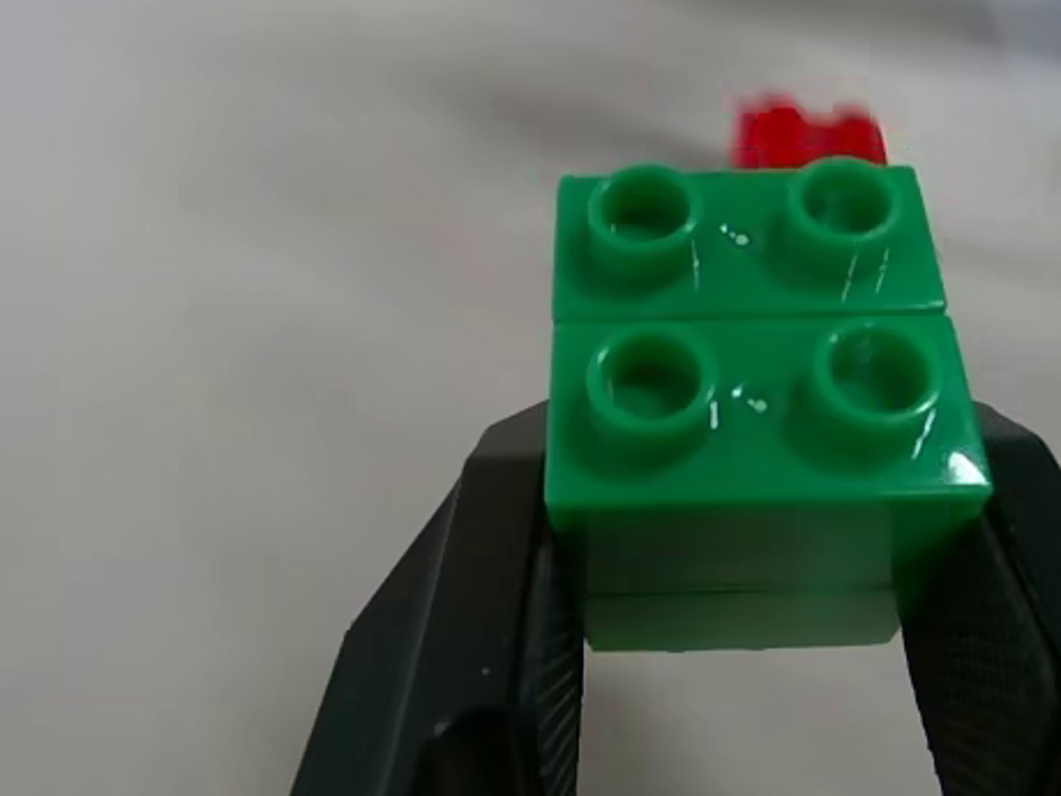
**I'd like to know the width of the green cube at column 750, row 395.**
34 mm.

